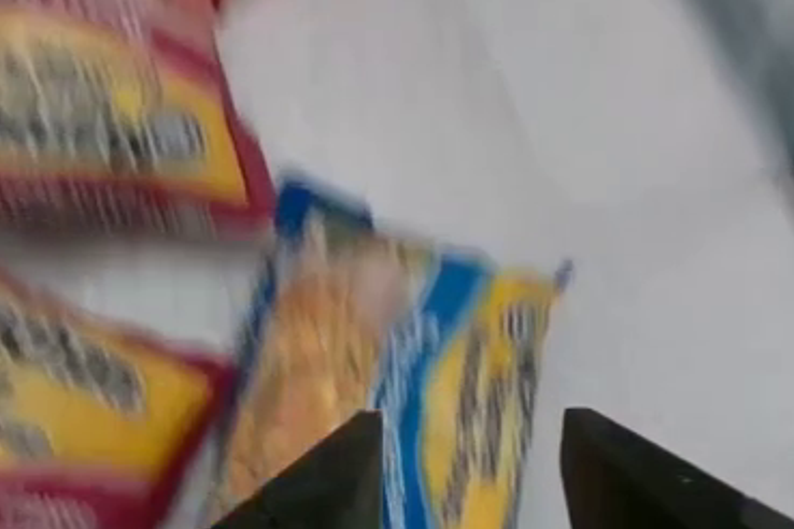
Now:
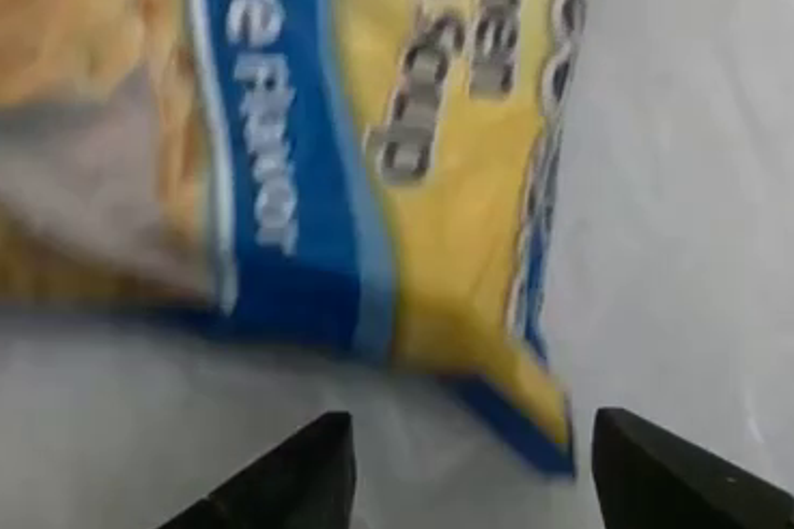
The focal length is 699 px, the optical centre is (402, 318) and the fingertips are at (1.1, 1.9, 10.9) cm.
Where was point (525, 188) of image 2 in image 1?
[502, 521]
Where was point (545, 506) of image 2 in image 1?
out of view
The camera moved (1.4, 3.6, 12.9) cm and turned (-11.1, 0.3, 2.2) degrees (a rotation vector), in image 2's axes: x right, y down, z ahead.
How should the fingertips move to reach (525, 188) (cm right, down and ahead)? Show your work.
Same point in image 1: (502, 521)
Lens distortion: small
With the camera's turn undone = (502, 521) rotated by (11.1, -0.3, -2.2) degrees = (500, 377)
Parallax in y = 377 - 188 = 189 px
Pixels from centre = 377 - 318 = 59 px
Depth = (focal length * move down - pixels from centre * move ahead) / parallax = (699 * 3.6 - 59 * 12.9) / 189 = (2516.4 - 761.1) / 189 = 1755.3 / 189 = 9.3 cm
Right of the camera = (x - centre x) * depth / focal length = (525 - 402) * 9.3 / 699 = 1.6 cm
Down from the camera = (y - centre y) * depth / focal length = (188 - 318) * 9.3 / 699 = -1.7 cm
From the fingertips = (right, down, depth) - fingertips = (1.6, -1.7, 9.3) - (1.1, 1.9, 10.9) = (0.5, -3.6, -1.6) cm
If I closed now, would that point be between the fingertips? no
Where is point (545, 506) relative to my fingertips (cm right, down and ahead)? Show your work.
Same point in image 1: out of view, so can't triangulate
Depth ≈ 11.4 cm
Right of the camera = (x - centre x) * depth / focal length = (545 - 402) * 11.4 / 699 = 2.3 cm
Down from the camera = (y - centre y) * depth / focal length = (506 - 318) * 11.4 / 699 = 3.1 cm
From the fingertips = (right, down, depth) - fingertips = (2.3, 3.1, 11.4) - (1.1, 1.9, 10.9) = (1.2, 1.2, 0.5) cm
If I closed now, would that point be between the fingertips? maybe
